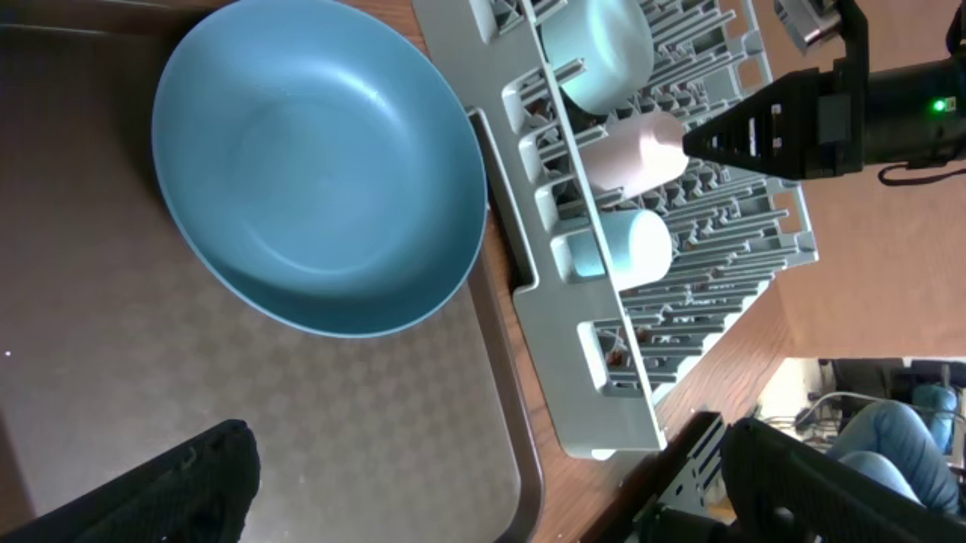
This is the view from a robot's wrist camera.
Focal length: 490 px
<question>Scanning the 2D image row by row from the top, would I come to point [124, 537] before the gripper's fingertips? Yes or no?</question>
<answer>No.</answer>
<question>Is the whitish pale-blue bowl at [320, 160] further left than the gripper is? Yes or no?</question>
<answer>Yes.</answer>
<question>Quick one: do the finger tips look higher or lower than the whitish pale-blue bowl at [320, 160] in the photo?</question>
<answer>The finger tips are lower in the photo.</answer>
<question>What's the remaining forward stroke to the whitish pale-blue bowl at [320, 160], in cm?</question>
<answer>The whitish pale-blue bowl at [320, 160]: 25.0cm.</answer>
